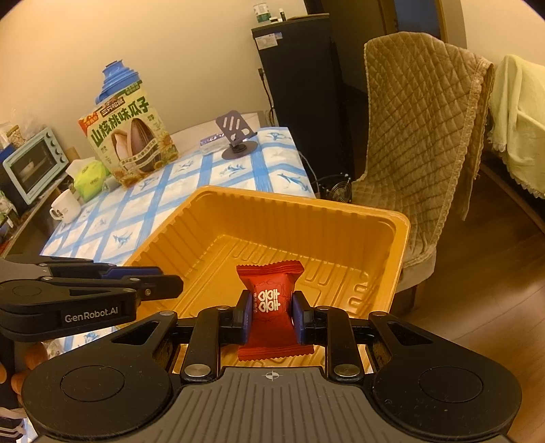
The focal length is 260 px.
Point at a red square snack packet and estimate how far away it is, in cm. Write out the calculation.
Location: (271, 283)
Endpoints: (267, 264), (276, 357)
Apparent size = sqrt((276 - 267)^2 + (357 - 264)^2) = 93 px
Actual size: about 5.3 cm
Depth = focal length * actual size / apparent size = 260 * 5.3 / 93 = 14.8 cm
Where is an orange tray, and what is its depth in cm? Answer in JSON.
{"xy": [349, 248], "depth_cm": 25.0}
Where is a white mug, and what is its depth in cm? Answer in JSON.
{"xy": [65, 208], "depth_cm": 57.4}
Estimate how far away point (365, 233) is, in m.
0.232
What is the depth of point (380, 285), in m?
0.170
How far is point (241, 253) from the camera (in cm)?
32.3
